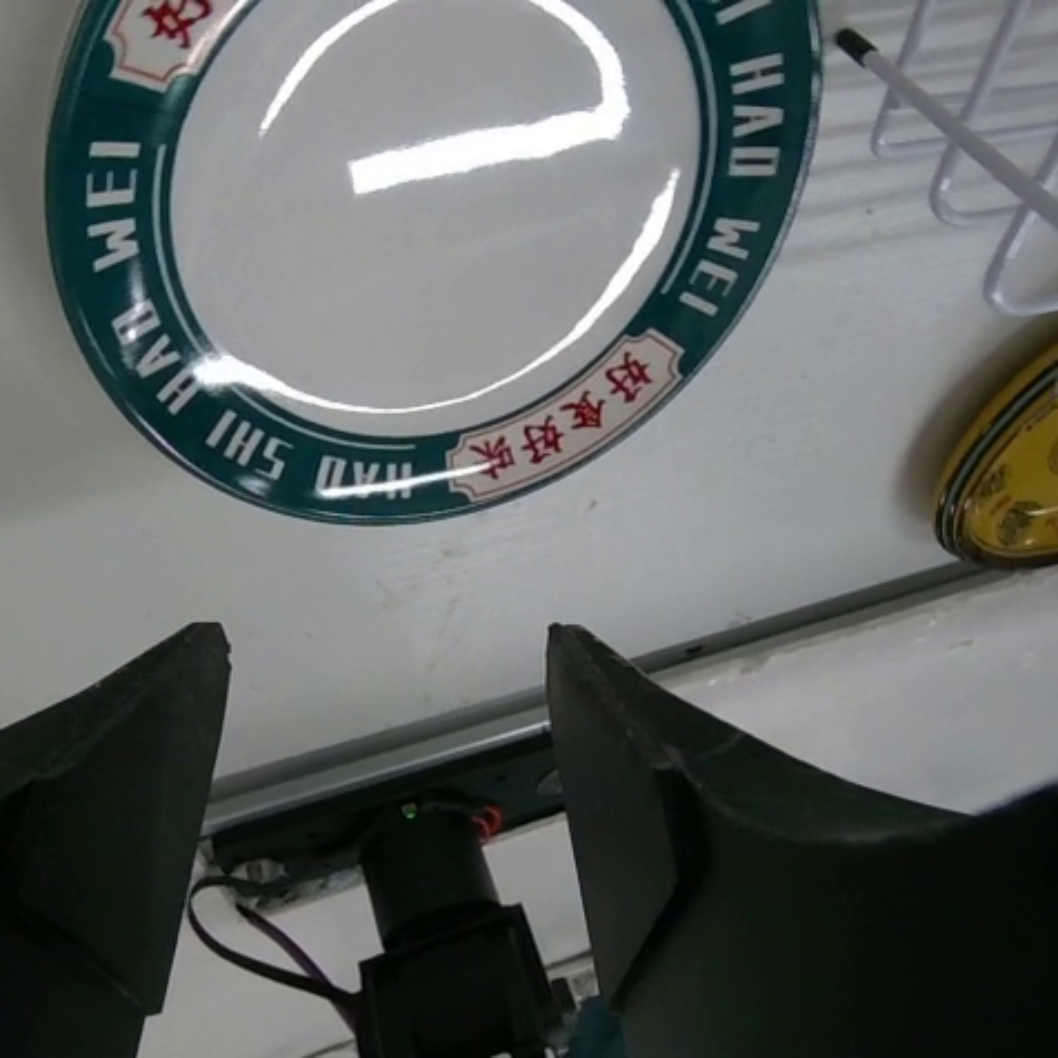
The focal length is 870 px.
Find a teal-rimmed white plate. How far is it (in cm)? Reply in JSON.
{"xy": [392, 254], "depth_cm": 21.7}
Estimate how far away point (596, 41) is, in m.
0.19
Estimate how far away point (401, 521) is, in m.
0.27
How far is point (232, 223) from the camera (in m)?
0.20
